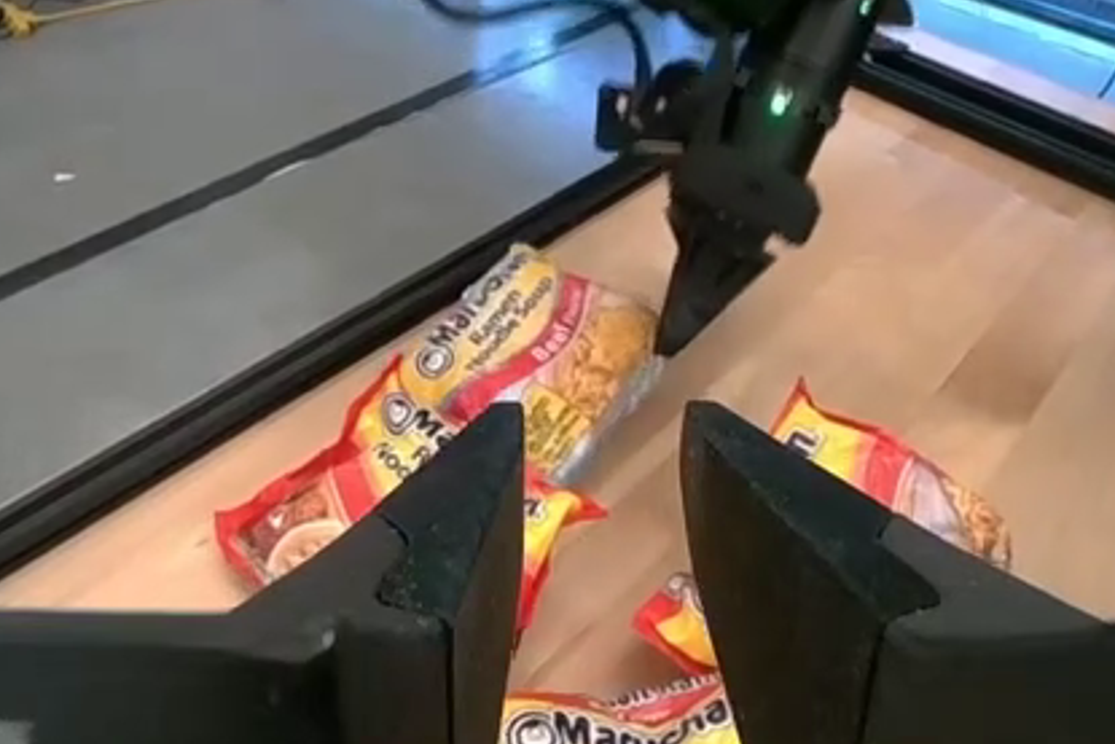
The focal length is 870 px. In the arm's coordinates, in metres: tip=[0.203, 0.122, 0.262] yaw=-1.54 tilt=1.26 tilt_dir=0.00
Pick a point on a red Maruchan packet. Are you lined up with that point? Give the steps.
Red Maruchan packet: pixel (280, 527)
Going straight down, the gripper lands: below the image
Error right in the image ≈ -0.090 m
Error up in the image ≈ 0.161 m
Image right, in the arm's axes = (cos(yaw), sin(yaw)) = (cos(-1.54), sin(-1.54)) = (0.031, -1.000)
Image up, in the arm's axes = (-sin(yaw), cos(yaw)) = (1.000, 0.031)
Move = error right × image right + error up × image up = -0.090 × (0.031, -1.000) + 0.161 × (1.000, 0.031) = (0.158, 0.095) m
New position = tip + move = (0.203, 0.122) + (0.158, 0.095) = (0.361, 0.217) m
Distance to move = √(0.158² + 0.095²) = 0.184 m
Lined up (within 0.02 m)? 0.184 ≥ 0.02, so no
